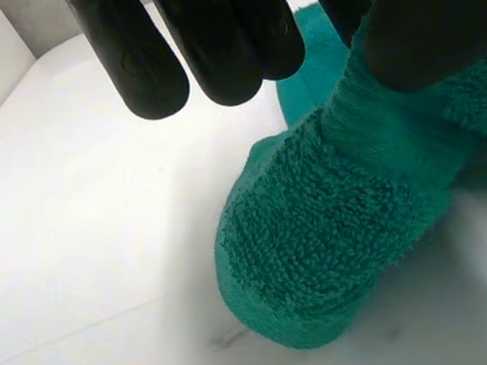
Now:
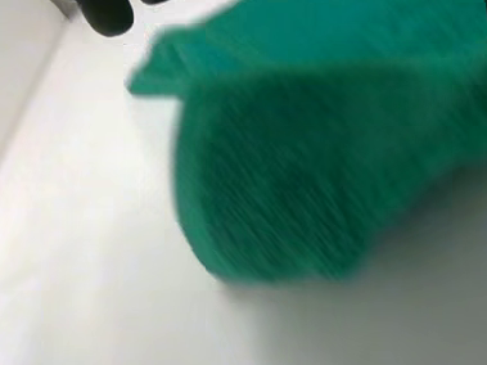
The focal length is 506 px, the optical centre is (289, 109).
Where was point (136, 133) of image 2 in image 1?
[73, 215]
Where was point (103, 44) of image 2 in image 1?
[64, 93]
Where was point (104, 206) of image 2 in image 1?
[9, 316]
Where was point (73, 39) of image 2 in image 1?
[35, 82]
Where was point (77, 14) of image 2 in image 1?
[47, 55]
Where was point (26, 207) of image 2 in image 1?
out of view
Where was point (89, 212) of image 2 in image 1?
out of view
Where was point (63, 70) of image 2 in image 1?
[15, 116]
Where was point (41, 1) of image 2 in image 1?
[9, 37]
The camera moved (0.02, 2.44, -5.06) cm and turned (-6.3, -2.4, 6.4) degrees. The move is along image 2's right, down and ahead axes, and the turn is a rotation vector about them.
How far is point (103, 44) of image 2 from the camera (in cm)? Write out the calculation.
Same point in image 1: (64, 93)
Lens distortion: small
Corrected for the turn = (64, 93) rotated by (6.3, 2.4, -6.4) degrees = (84, 62)
Shift in x = 84 - 103 = -19 px
Pixels from centre = 84 - 289 = -205 px
Depth = (focal length * move right - pixels from centre * move ahead) / shift = (506 * 0.02 - (-205) * (-5.06)) / (-19) = (10.12 - 1037.3) / (-19) = -1027.18 / (-19) = 54.1 cm
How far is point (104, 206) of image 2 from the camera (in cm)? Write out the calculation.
Same point in image 1: (9, 316)
Lens distortion: small
Corrected for the turn = (9, 316) rotated by (6.3, 2.4, -6.4) degrees = (67, 277)
Shift in y = 277 - 206 = 71 px
Pixels from centre = 277 - 109 = 168 px
Depth = (focal length * move down - pixels from centre * move ahead) / shift = (506 * 2.44 - 168 * (-5.06)) / 71 = (1234.64 - (-850.08)) / 71 = 2084.72 / 71 = 29.4 cm
